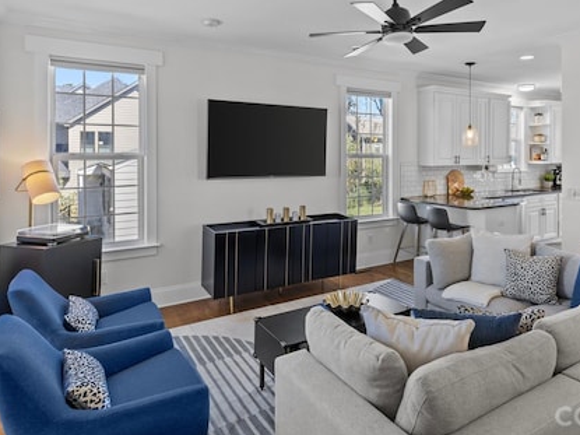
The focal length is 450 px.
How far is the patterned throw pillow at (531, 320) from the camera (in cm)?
195.2
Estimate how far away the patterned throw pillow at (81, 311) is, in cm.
256.6
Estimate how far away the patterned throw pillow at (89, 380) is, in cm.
181.5
